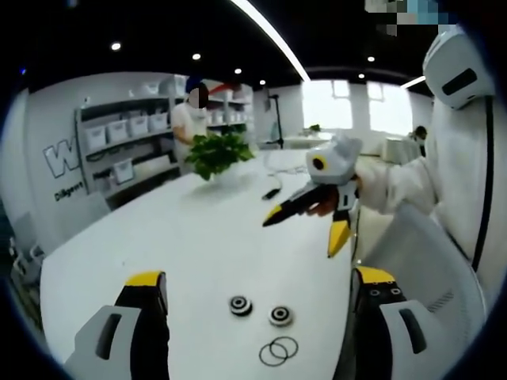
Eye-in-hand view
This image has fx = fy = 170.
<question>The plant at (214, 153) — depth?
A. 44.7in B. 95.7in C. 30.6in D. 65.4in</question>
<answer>C.</answer>
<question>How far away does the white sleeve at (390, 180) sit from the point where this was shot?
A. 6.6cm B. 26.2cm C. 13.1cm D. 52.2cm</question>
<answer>B.</answer>
